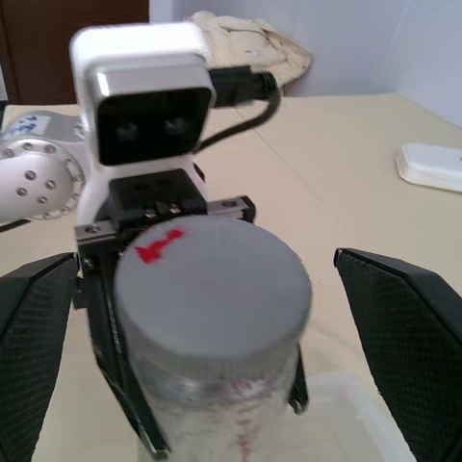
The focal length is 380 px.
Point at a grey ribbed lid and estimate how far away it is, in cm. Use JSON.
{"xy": [216, 305], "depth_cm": 8.2}
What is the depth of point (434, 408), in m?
0.065
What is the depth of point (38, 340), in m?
0.074
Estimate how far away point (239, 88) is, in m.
0.150
